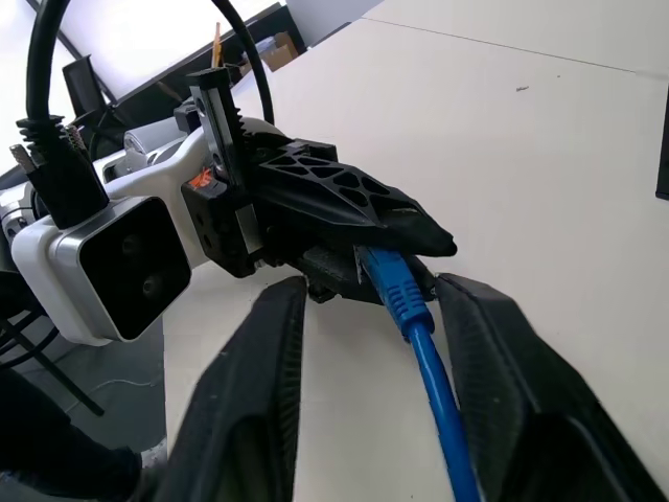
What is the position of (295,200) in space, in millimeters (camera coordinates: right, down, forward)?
(-11, -17, 141)

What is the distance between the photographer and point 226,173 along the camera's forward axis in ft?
0.512

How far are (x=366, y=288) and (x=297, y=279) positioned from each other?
1.72 inches

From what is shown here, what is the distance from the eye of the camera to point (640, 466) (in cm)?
5.3

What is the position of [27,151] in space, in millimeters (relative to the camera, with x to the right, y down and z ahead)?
(-94, -31, 127)

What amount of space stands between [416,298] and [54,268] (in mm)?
109

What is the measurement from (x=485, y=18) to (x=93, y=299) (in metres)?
0.472

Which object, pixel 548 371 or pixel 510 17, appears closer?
pixel 548 371

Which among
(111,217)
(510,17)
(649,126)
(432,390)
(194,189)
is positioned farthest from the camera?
(510,17)

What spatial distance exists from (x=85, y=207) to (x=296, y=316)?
9.7 centimetres

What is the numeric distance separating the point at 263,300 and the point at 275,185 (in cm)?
7.7

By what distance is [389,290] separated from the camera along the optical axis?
0.111 m

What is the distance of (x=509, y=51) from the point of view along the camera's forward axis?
1.192ft

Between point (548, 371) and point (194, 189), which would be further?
point (194, 189)

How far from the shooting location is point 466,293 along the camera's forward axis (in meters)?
0.081

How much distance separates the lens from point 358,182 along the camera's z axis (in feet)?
0.446

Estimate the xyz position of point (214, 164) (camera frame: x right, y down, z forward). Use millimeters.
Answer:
(-43, -33, 157)

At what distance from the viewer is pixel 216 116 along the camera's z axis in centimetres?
14.9

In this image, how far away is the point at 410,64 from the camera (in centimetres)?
44.4

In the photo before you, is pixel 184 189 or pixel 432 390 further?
pixel 184 189

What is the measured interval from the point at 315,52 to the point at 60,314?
63.6cm

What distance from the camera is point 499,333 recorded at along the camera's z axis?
6.7cm

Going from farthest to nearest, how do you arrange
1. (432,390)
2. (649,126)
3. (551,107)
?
(551,107) > (649,126) > (432,390)
